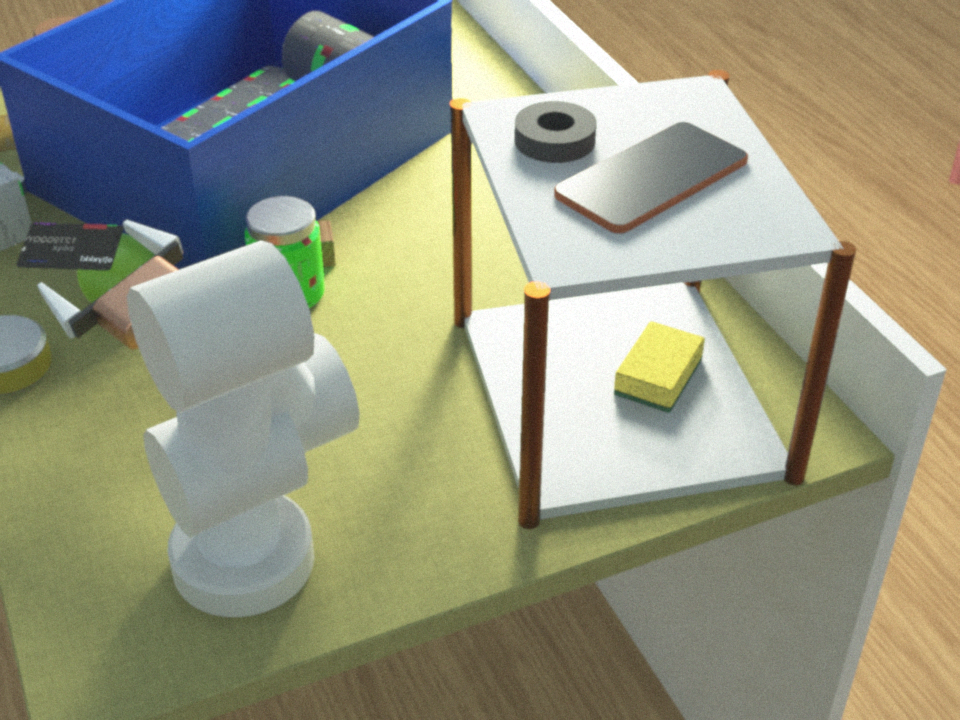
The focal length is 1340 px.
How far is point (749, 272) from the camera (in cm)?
101.7
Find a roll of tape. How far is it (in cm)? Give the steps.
Position in the image: (555, 131)
Edges: (514, 132), (596, 132)
Size in the image = 596 - 514 = 82 px
Actual size: about 6.8 cm
Depth = focal length * actual size / size in the image = 1340 * 6.8 / 82 = 111.1 cm
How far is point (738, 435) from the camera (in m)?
1.21
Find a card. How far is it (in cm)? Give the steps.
Position in the image: (70, 246)
Edges: (24, 244), (117, 248)
Size in the image = sqrt((117 - 24)^2 + (248 - 244)^2) = 93 px
Actual size: about 8.5 cm
Depth = focal length * actual size / size in the image = 1340 * 8.5 / 93 = 122.5 cm
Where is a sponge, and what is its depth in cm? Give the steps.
Position in the image: (659, 366)
Edges: (631, 349), (687, 382)
Size in the image = sqrt((687 - 631)^2 + (382 - 349)^2) = 65 px
Actual size: about 6.1 cm
Depth = focal length * actual size / size in the image = 1340 * 6.1 / 65 = 125.8 cm
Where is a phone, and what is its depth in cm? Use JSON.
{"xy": [650, 177], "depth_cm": 108.1}
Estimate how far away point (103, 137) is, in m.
1.36
